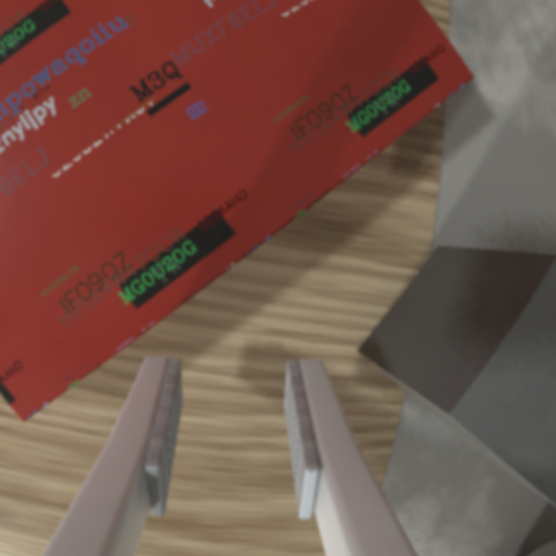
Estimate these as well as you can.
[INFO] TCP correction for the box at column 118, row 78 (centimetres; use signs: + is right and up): [-2.6, 6.8]
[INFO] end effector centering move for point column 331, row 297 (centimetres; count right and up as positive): [3.0, 0.4]
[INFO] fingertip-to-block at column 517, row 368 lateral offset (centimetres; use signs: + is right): 6.2
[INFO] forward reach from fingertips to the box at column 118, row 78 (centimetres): 1.6
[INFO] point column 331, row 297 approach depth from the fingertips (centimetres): 4.1
